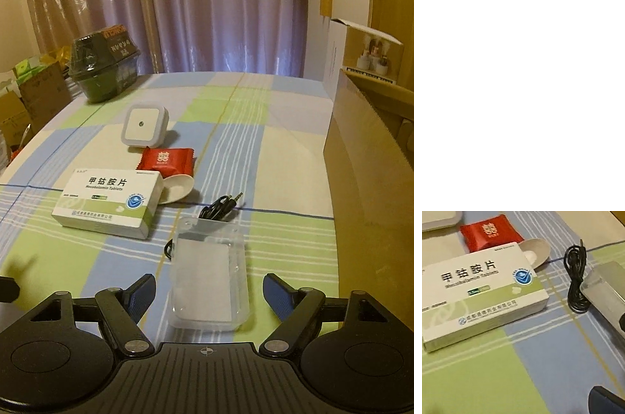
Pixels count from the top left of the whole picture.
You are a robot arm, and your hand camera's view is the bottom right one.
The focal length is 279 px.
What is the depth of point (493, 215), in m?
0.342
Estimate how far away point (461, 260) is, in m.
0.254
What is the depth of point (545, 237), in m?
0.329
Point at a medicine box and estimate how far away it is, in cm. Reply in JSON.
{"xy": [476, 298], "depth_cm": 24.0}
